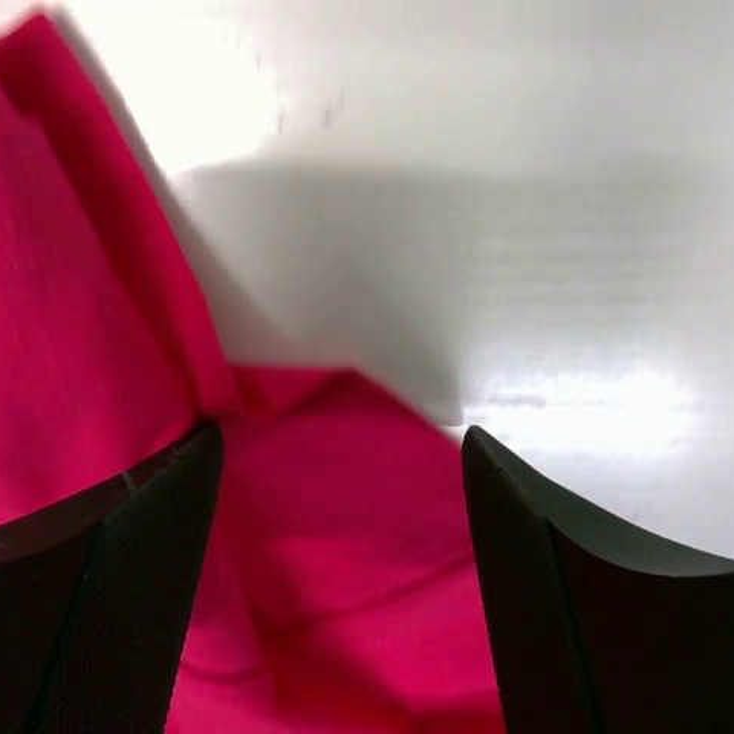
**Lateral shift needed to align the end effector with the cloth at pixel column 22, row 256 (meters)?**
0.063 meters to the left

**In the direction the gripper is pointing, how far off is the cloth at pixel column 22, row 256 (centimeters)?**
1.1 centimeters

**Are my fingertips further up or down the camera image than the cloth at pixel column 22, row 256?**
down

